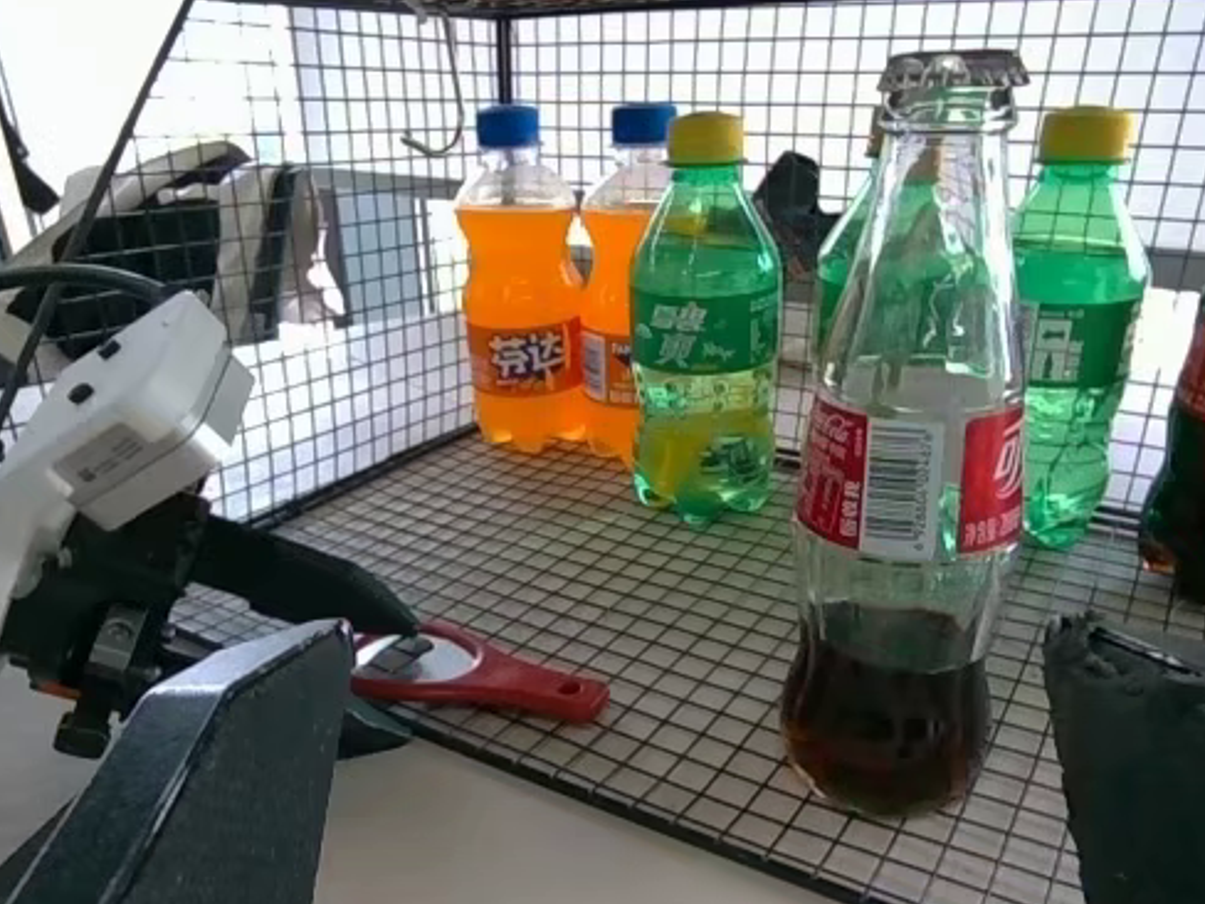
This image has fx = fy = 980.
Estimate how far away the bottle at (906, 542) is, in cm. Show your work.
True size ≈ 17.7 cm
Endpoints: (889, 810), (938, 53)
Size in pixels = √((938 − 889)² + (810 − 53)²) = 759 px
Distance = focal length × true size ÷ size in pixels = 980 × 17.7 ÷ 759 = 22.9 cm
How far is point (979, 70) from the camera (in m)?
0.204
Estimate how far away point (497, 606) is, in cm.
35.7
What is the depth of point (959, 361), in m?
0.216
